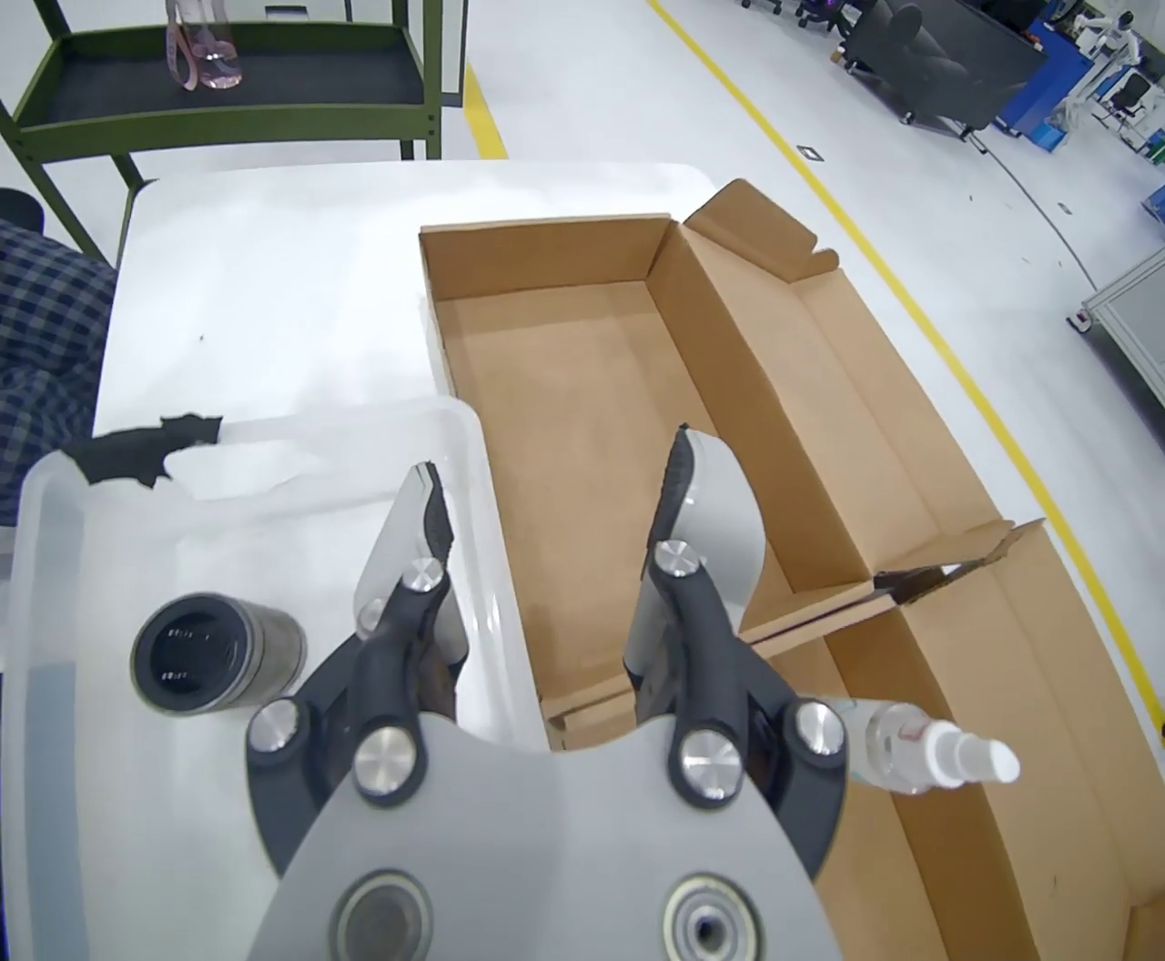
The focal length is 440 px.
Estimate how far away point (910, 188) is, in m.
2.090
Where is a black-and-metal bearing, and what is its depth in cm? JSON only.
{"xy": [214, 652], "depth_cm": 18.9}
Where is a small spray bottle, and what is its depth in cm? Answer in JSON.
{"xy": [920, 737], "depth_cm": 17.2}
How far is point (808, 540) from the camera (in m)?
0.290
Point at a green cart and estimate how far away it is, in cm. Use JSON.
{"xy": [243, 126], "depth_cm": 65.2}
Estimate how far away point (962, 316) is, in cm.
165.9
